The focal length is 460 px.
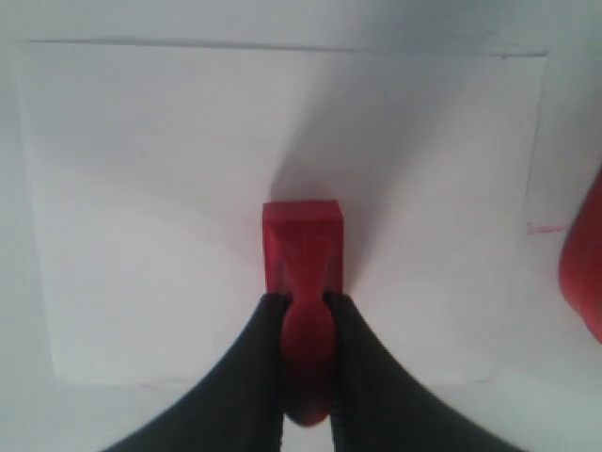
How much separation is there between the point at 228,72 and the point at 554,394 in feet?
0.50

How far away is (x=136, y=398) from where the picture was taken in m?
0.16

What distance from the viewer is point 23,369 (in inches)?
5.99

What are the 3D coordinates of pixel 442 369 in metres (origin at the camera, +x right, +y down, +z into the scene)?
(0.048, 0.055, 0.157)

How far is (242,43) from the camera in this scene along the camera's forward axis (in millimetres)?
126

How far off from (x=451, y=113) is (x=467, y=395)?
9.6cm

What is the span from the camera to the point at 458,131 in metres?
0.14

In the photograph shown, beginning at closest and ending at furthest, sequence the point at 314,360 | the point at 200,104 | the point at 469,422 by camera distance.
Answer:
the point at 469,422 < the point at 314,360 < the point at 200,104

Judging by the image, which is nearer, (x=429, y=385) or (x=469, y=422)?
(x=469, y=422)

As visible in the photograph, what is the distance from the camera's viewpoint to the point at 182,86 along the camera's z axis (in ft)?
0.42

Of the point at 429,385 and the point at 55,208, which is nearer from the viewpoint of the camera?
the point at 55,208

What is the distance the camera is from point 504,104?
133 millimetres

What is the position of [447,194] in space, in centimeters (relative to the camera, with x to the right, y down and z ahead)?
(4.4, -0.3, 14.0)

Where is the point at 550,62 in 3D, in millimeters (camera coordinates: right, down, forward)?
(70, -40, 130)

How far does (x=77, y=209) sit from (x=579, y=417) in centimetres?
18.2

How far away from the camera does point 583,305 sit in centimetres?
13.8

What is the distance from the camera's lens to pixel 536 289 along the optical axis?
150 millimetres

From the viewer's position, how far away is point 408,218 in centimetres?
14.1

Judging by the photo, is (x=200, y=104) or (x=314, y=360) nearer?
(x=314, y=360)

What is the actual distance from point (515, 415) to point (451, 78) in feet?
0.39

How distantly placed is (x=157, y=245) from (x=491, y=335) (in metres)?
0.11

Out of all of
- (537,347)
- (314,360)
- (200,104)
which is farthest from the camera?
(537,347)

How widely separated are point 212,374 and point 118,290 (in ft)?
0.25
